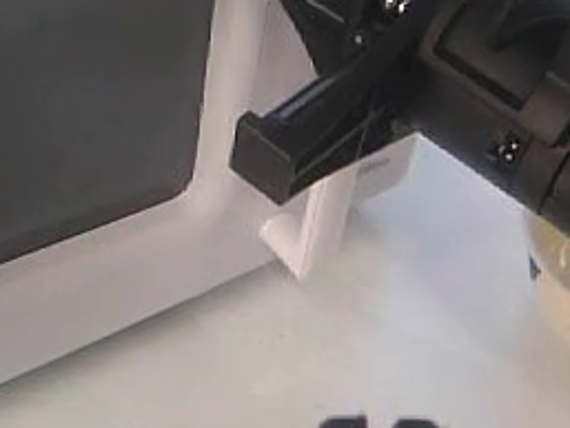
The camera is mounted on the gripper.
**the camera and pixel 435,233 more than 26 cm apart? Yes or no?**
yes

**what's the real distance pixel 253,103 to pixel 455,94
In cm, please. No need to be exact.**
11 cm

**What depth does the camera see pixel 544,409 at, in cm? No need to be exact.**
51 cm

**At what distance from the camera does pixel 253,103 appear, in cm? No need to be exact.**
42 cm

